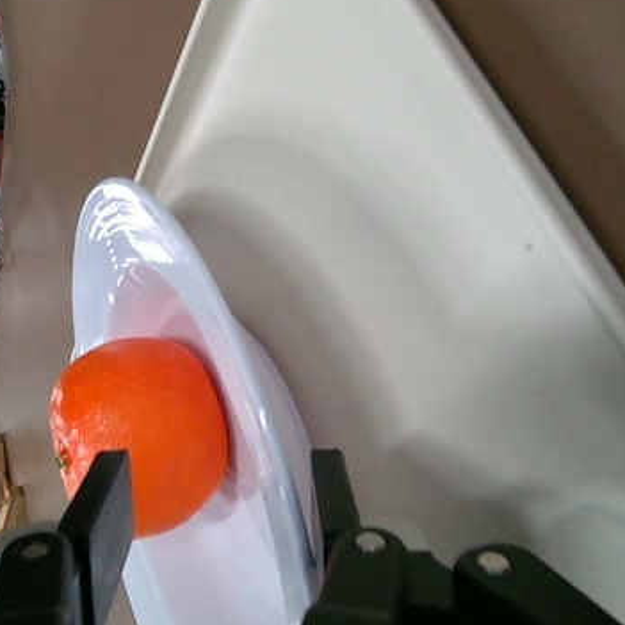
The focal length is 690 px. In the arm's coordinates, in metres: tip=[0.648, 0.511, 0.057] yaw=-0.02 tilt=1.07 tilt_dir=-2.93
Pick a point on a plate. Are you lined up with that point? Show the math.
Plate: at (221, 584)
Where the gripper would land if lowered straight down: (381, 422)
Gap right in the picture ≈ -0.066 m
Gap up in the picture ≈ -0.103 m
Picture right, in the arm's axes = (cos(yaw), sin(yaw)) = (cos(-0.02), sin(-0.02)) = (1.000, -0.020)
Picture up, in the arm's axes = (-sin(yaw), cos(yaw)) = (0.020, 1.000)
Move = gap right × picture right + gap up × picture up = -0.066 × (1.000, -0.020) + (-0.103) × (0.020, 1.000) = (-0.068, -0.102) m
Goal = tip + move = (0.648, 0.511) + (-0.068, -0.102) = (0.580, 0.409) m
Length of the move = √((-0.068)² + (-0.102)²) = 0.123 m
Lined up (within 0.02 m)? 0.123 ≥ 0.02, so no
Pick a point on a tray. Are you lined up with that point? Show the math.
Tray: at (456, 337)
Where the gripper would land if lowered straight down: (381, 422)
Gap right in the picture ≈ 0.023 m
Gap up in the picture ≈ 0.036 m
Picture right, in the arm's axes = (cos(yaw), sin(yaw)) = (cos(-0.02), sin(-0.02)) = (1.000, -0.020)
Picture up, in the arm's axes = (-sin(yaw), cos(yaw)) = (0.020, 1.000)
Move = gap right × picture right + gap up × picture up = 0.023 × (1.000, -0.020) + 0.036 × (0.020, 1.000) = (0.024, 0.036) m
Goal = tip + move = (0.648, 0.511) + (0.024, 0.036) = (0.672, 0.547) m
Length of the move = √(0.024² + 0.036²) = 0.043 m
Lined up (within 0.02 m)? 0.043 ≥ 0.02, so no
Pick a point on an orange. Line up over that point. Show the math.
Orange: at (139, 394)
Where the gripper would land if lowered straight down: (381, 422)
Gap right in the picture ≈ -0.061 m
Gap up in the picture ≈ -0.007 m (as if seen from straight overhead; perspective puts the point's pixel above the landing spot)
Picture right, in the arm's axes = (cos(yaw), sin(yaw)) = (cos(-0.02), sin(-0.02)) = (1.000, -0.020)
Picture up, in the arm's axes = (-sin(yaw), cos(yaw)) = (0.020, 1.000)
Move = gap right × picture right + gap up × picture up = -0.061 × (1.000, -0.020) + (-0.007) × (0.020, 1.000) = (-0.061, -0.006) m
Goal = tip + move = (0.648, 0.511) + (-0.061, -0.006) = (0.587, 0.505) m
Length of the move = √((-0.061)² + (-0.006)²) = 0.061 m
Lined up before the move (within 0.02 m)? 0.061 ≥ 0.02, so no
